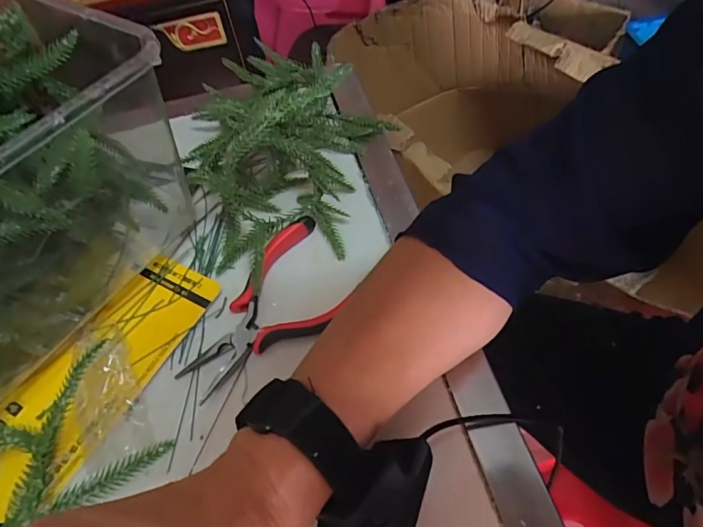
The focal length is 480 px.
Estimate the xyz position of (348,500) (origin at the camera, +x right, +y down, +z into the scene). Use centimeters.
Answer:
(-0.1, 9.8, 19.6)

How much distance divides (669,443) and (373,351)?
288mm

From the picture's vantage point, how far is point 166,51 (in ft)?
2.749

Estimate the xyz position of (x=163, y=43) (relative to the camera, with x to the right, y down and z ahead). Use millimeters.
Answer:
(-324, -379, 820)

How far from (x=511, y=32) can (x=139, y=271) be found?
0.989 metres

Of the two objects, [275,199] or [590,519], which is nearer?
[275,199]

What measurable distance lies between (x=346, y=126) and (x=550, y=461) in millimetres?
396

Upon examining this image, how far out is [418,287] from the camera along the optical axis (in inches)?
9.68

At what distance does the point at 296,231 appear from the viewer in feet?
1.131

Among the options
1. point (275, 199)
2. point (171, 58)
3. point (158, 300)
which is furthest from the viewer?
point (171, 58)

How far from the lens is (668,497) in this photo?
362 millimetres

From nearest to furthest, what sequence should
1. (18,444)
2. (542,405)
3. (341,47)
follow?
(18,444)
(542,405)
(341,47)

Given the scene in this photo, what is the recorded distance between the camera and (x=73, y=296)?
0.312 m

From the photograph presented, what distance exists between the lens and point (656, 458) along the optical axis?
0.376 meters

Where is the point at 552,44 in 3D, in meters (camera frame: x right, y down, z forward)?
(0.411, -0.447, 0.971)

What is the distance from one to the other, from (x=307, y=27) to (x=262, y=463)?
123.6cm

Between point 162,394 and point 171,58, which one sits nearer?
point 162,394

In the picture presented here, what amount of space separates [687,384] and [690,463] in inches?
2.13

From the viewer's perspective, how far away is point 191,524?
0.157 metres

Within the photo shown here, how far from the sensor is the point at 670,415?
367mm

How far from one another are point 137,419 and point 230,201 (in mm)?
152

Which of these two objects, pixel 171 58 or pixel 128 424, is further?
pixel 171 58

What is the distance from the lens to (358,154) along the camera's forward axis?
400mm
